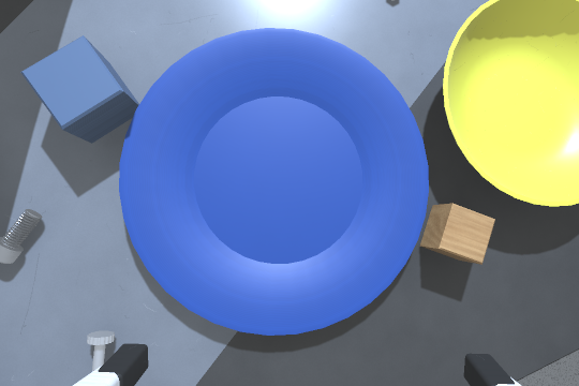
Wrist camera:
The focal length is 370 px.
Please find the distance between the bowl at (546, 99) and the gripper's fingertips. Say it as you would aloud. Twenty-seven centimetres
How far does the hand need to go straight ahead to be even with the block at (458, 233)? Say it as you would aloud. Twelve centimetres
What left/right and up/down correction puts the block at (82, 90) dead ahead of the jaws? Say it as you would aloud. Left: twelve centimetres, up: ten centimetres
